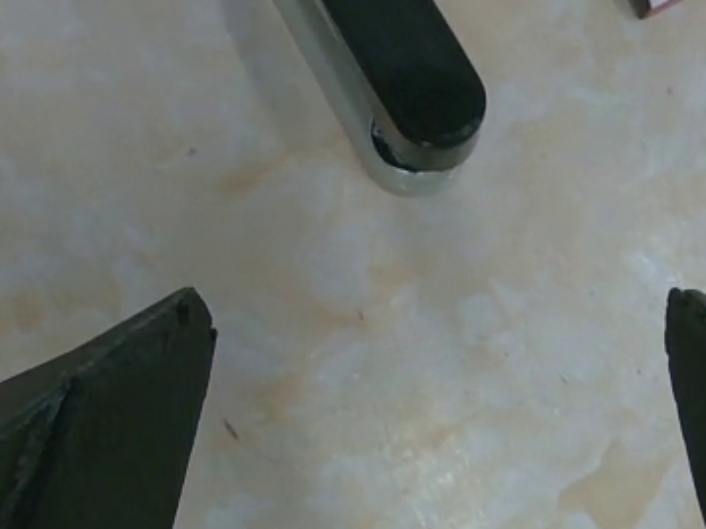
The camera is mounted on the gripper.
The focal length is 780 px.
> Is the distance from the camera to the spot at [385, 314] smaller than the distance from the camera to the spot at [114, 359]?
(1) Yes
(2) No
(2)
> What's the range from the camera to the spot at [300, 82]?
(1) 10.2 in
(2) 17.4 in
(1)
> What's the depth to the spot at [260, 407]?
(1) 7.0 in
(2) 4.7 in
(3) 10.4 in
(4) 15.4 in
(3)
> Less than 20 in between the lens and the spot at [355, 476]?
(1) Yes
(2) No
(1)
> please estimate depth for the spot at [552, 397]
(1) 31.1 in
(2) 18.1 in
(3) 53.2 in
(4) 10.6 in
(4)
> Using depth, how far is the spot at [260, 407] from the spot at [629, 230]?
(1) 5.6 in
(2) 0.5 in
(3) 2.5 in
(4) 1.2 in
(1)
